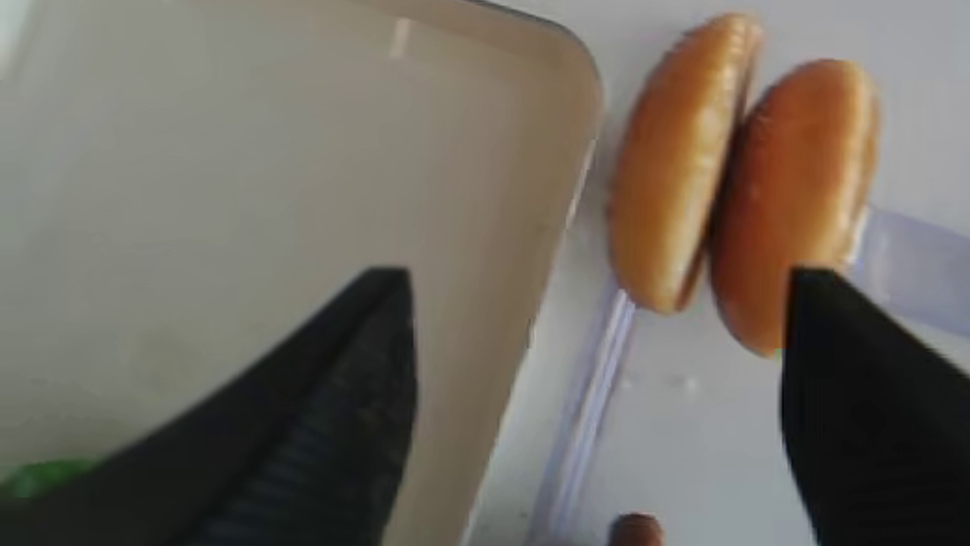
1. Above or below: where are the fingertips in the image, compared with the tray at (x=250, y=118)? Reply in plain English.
The fingertips appear below the tray at (x=250, y=118) in the image.
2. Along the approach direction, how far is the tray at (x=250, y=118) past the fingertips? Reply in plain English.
The forward offset of the tray at (x=250, y=118) from the gripper's fingertips along the gripper's pointing direction is 22.5 centimetres.
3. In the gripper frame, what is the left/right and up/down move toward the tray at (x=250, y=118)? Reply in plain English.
In the gripper's own frame, pointing the fingers straight at the tray at (x=250, y=118) calls for a shift of 13.3 centimetres left and 5.3 centimetres down.
